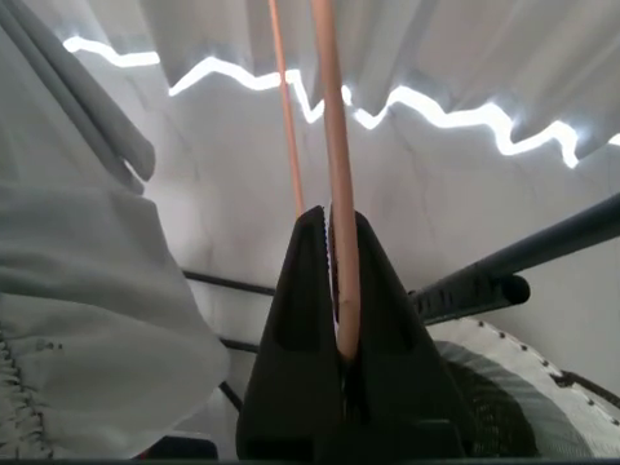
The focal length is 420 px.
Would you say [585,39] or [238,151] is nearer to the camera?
[585,39]

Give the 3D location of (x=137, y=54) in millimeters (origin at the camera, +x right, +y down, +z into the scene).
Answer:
(-499, -515, 1189)

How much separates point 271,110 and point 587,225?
105.3cm

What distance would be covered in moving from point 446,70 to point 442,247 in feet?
1.538

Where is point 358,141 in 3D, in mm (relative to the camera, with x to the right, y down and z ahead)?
(136, -259, 1197)

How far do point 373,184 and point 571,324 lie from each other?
648mm

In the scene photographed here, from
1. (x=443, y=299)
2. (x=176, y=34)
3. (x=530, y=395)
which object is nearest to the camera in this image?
(x=443, y=299)

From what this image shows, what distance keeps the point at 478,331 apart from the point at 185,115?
37.28 inches

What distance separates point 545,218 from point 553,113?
0.291 m

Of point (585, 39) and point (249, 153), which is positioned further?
point (249, 153)

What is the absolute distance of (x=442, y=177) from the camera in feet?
3.939

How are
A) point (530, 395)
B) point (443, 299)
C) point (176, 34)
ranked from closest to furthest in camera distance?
point (443, 299) < point (530, 395) < point (176, 34)

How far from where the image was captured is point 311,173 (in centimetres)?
117.8

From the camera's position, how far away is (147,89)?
119.3 centimetres

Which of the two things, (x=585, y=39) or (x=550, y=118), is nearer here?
(x=585, y=39)

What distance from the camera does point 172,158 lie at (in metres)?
1.156

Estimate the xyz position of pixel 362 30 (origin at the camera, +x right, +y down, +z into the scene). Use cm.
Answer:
(12.2, -47.3, 98.3)

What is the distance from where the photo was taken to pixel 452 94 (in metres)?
1.196

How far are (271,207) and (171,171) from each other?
11.74 inches

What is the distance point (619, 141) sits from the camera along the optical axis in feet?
4.017

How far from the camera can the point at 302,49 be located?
1.083 m

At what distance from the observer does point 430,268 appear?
115.7 centimetres

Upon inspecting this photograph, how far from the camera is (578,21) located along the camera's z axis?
88.3 cm
